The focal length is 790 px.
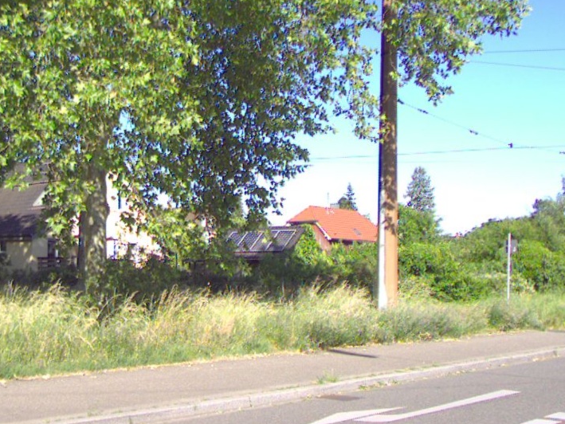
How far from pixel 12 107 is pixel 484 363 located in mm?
9254

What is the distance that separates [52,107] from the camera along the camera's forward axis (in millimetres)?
10700

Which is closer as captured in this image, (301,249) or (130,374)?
(130,374)

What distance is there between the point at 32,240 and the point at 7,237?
228 centimetres

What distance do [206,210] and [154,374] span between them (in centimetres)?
1004

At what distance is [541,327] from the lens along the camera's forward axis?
22827 mm

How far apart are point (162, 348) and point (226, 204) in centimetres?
820

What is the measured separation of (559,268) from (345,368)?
26351 mm

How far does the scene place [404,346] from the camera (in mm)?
16204

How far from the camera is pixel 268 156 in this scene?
61.6ft

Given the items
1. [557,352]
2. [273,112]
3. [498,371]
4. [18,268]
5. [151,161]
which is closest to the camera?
[151,161]

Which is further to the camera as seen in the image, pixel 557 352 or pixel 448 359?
pixel 557 352

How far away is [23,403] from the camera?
801 cm

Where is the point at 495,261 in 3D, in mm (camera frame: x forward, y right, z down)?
(37455, 8881, 2144)

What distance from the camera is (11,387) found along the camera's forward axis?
29.0 feet

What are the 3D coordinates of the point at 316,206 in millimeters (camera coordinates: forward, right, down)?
(80187, 3005, -494)

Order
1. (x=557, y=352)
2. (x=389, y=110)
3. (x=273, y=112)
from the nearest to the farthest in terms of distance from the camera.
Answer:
(x=273, y=112), (x=557, y=352), (x=389, y=110)

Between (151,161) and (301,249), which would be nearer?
(151,161)

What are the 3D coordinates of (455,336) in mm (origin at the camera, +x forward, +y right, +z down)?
(18626, 3653, 2664)

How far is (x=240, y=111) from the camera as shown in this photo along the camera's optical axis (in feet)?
60.5

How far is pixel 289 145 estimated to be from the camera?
60.3 feet

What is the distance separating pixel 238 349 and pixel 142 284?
10.6 feet

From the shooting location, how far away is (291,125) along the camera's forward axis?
17625 mm
